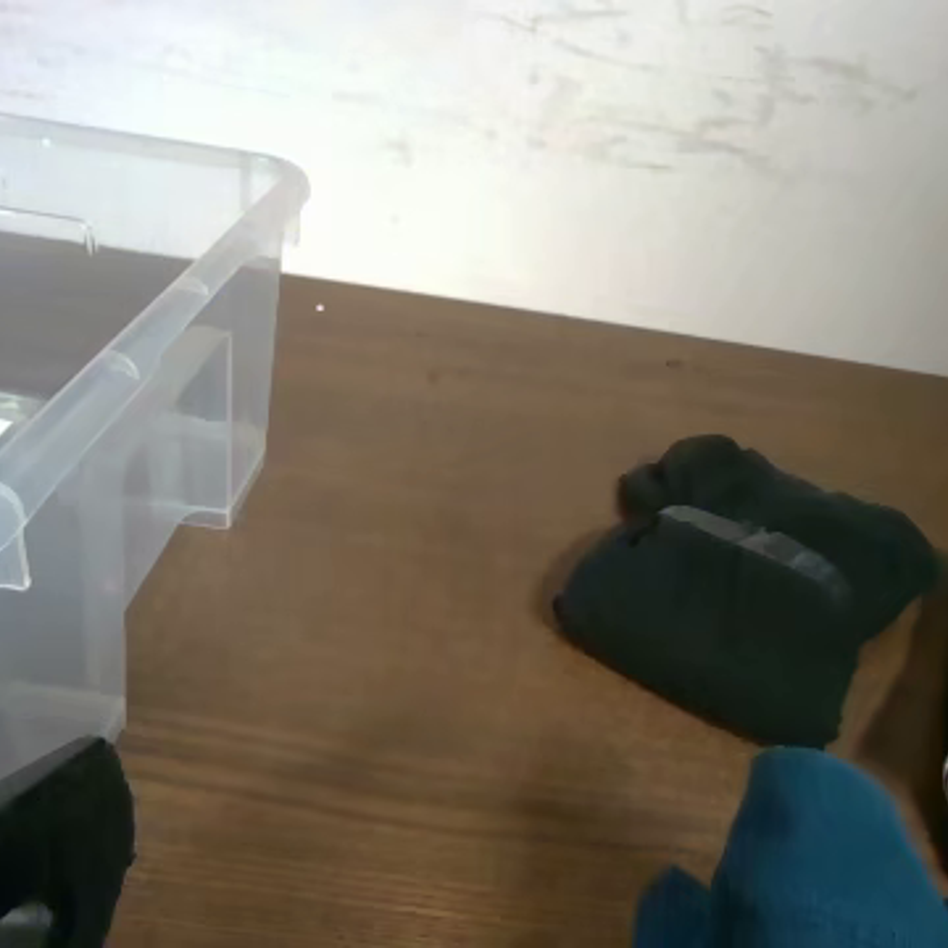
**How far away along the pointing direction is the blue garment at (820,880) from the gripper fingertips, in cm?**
around 4.0 cm

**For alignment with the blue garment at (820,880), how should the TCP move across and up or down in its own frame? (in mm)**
53 mm to the right and 63 mm down

